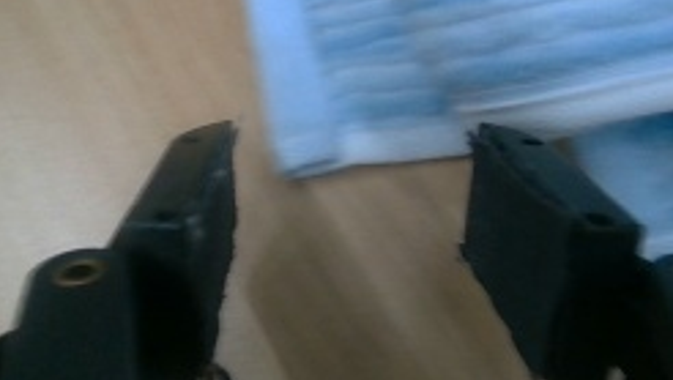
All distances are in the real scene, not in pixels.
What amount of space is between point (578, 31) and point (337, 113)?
50 millimetres

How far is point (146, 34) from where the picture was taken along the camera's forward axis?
13.7 cm

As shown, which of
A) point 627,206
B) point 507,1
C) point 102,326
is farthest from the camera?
point 507,1

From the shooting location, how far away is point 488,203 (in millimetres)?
92

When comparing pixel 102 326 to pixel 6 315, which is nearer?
pixel 102 326

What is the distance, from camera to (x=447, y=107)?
12.6cm

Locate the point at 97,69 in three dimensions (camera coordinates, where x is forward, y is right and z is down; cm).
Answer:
(13.4, -5.6, -2.8)

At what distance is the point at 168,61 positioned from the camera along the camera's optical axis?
0.135 meters

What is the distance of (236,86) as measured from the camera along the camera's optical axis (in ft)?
0.433

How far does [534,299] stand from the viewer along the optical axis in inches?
3.14

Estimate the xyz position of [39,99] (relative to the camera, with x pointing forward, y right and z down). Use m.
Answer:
(0.132, -0.069, -0.021)

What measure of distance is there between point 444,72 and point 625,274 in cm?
6.3

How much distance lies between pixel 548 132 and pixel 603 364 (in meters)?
0.041

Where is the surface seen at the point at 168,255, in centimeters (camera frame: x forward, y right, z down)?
(7.0, -2.0, 0.8)

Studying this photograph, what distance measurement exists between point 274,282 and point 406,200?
31mm

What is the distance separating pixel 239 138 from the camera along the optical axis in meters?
0.128

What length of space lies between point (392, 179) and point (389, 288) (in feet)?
0.073

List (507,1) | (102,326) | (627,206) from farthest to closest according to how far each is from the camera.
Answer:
(507,1) > (627,206) > (102,326)

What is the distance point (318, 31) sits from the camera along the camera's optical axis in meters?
0.132

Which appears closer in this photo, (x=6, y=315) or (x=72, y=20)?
(x=6, y=315)

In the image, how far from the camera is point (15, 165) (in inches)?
5.01

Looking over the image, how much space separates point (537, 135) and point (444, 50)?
31 mm
